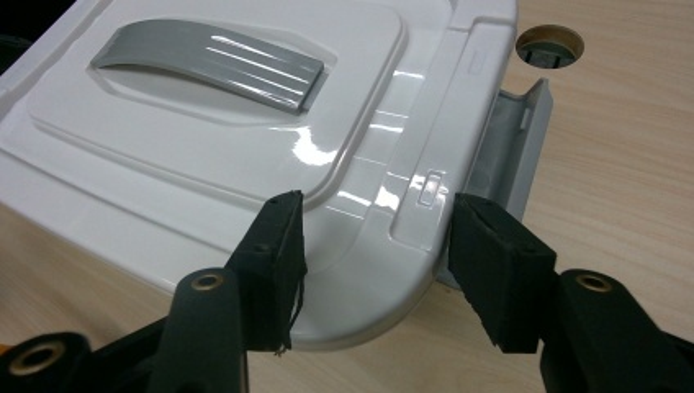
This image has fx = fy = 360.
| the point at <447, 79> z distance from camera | 11 centimeters |
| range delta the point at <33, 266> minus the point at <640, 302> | 10 centimeters |
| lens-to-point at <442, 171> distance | 10 centimeters |
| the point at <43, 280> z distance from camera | 29 centimeters |
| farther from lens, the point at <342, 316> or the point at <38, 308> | The point at <38, 308> |
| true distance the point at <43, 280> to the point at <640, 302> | 42 centimeters |
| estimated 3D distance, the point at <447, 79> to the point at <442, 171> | 4 centimeters |
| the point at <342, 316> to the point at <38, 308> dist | 31 centimeters |
